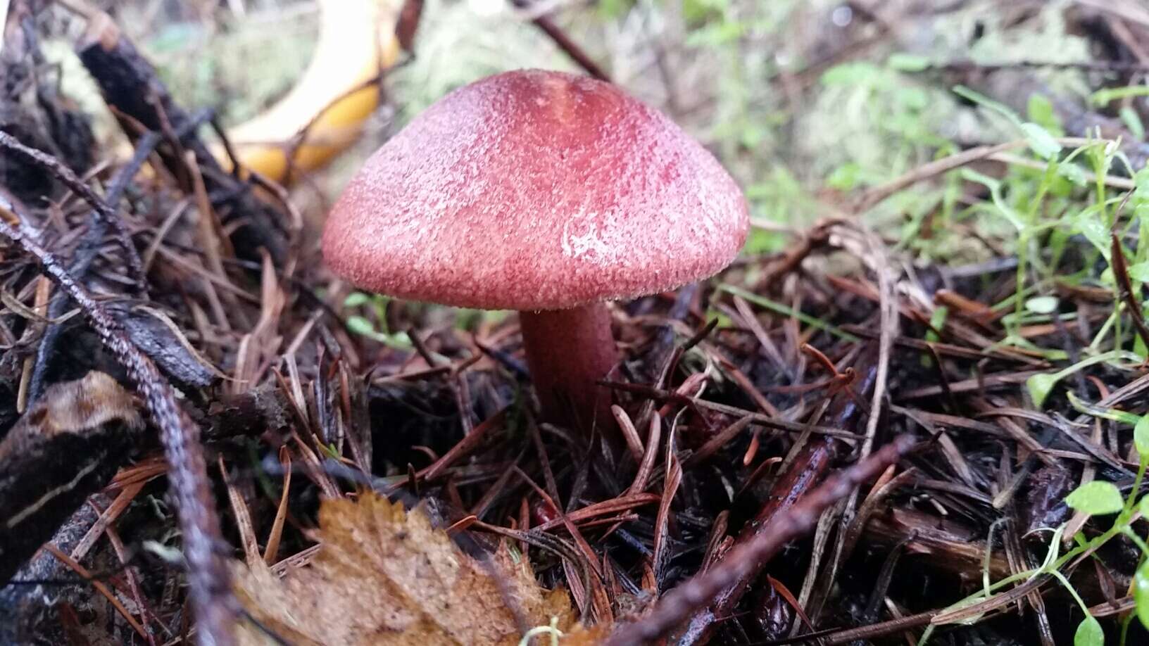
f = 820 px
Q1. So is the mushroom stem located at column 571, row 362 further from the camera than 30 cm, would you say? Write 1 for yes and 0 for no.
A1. 0

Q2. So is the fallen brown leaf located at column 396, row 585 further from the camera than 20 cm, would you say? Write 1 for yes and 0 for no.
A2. 0

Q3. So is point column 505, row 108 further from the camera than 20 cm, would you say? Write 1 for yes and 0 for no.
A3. 0

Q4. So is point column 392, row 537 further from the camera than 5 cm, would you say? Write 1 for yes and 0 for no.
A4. 1

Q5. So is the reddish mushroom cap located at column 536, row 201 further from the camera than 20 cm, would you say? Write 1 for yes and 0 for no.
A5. 0

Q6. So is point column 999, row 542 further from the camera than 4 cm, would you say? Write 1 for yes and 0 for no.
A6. 1

